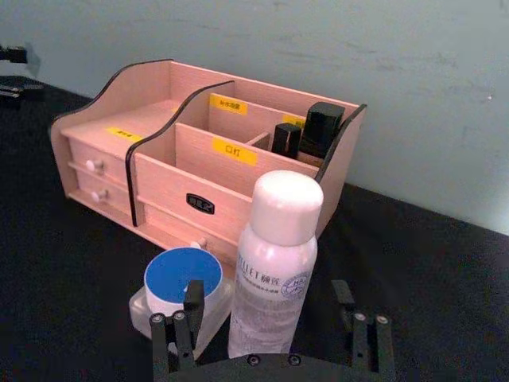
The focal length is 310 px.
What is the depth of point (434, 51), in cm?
36.2
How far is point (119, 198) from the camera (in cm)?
33.7
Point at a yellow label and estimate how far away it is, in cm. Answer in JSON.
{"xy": [225, 147], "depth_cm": 30.3}
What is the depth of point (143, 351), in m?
0.224
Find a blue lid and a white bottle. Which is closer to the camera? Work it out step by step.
Blue lid: pixel (179, 266), depth ≈ 22.6 cm
White bottle: pixel (276, 259), depth ≈ 15.8 cm
Compare the depths: 15.8 < 22.6
Closer to the camera: white bottle
